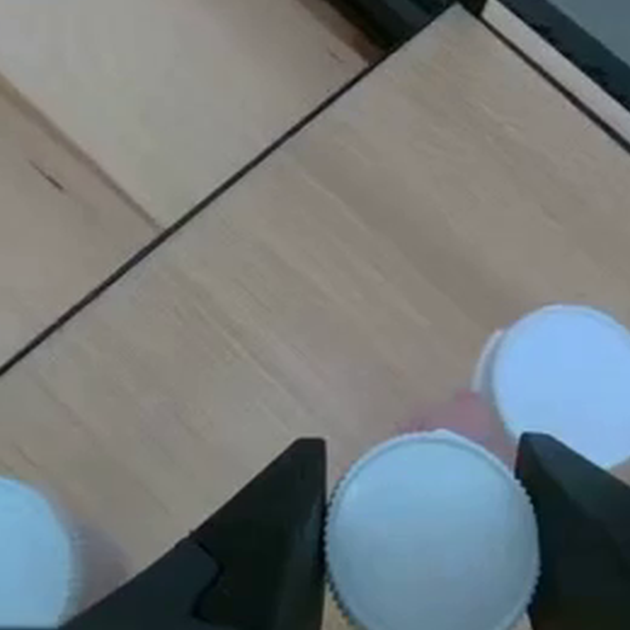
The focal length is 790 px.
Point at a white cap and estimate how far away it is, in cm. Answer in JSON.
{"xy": [430, 527], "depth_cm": 9.3}
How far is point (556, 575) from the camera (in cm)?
8.7
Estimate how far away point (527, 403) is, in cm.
11.8
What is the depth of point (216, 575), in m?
0.07
